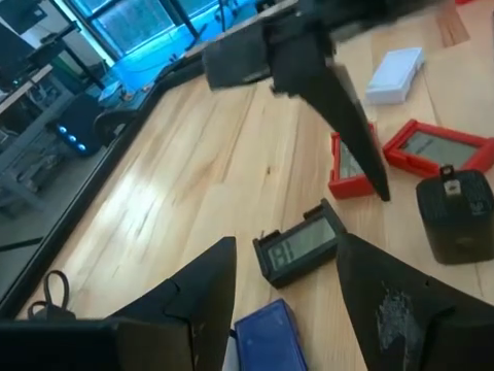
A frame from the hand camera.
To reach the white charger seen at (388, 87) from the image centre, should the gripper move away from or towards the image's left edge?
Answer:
Away from
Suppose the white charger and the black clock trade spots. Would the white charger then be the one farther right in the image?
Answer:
No
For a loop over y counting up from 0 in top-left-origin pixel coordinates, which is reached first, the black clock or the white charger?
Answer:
The white charger
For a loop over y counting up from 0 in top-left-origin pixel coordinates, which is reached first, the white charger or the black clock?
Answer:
The white charger
